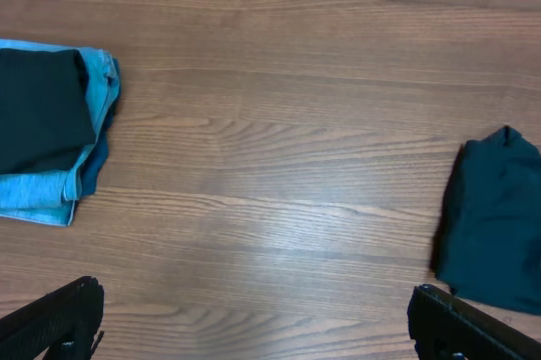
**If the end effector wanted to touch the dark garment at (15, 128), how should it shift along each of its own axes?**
left: 29.8 centimeters / down: 4.4 centimeters / forward: 31.1 centimeters

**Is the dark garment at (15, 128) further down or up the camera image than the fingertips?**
up

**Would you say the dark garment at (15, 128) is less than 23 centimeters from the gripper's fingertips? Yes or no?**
no

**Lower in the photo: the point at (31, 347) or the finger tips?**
the point at (31, 347)

